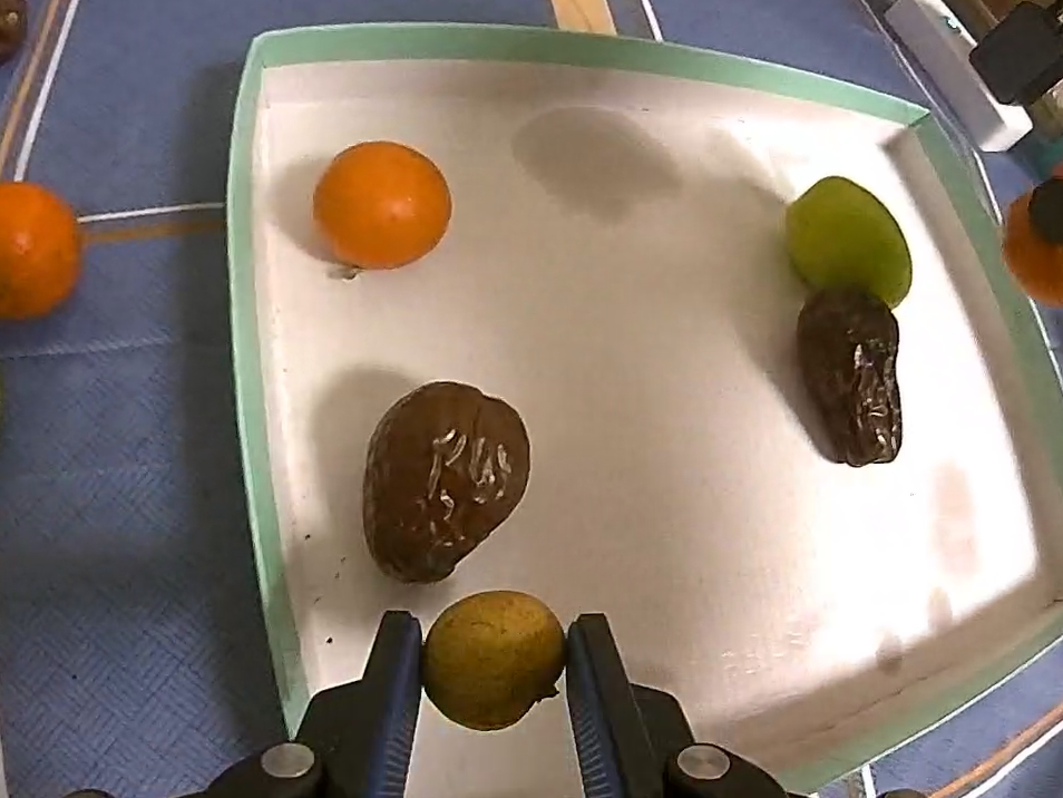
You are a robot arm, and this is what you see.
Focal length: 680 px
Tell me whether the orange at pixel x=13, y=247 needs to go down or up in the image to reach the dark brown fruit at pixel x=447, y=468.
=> down
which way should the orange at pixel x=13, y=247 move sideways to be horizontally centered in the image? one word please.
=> right
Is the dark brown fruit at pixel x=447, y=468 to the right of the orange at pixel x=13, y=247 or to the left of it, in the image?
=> right
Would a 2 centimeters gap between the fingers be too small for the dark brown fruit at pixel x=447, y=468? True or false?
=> true
